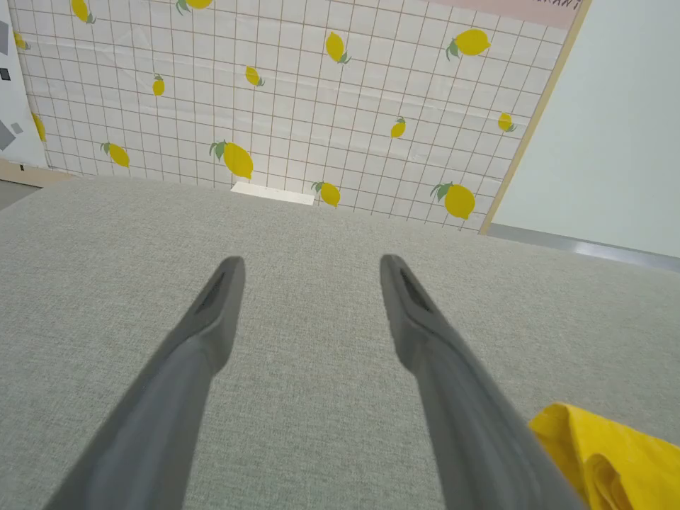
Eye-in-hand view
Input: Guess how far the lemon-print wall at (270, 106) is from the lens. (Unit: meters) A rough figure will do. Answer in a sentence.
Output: From the lens, the lemon-print wall at (270, 106) is about 0.81 m away.
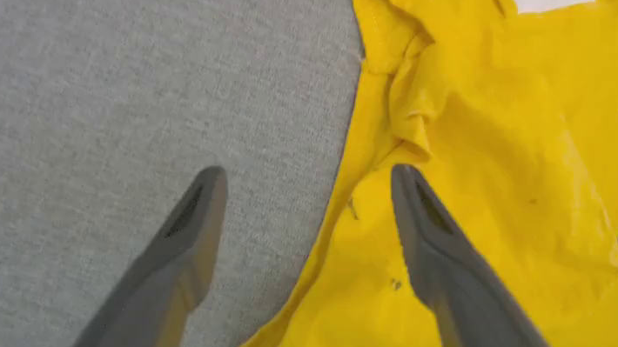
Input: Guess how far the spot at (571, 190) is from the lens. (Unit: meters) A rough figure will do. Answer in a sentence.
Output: From the lens, the spot at (571, 190) is about 0.18 m away.
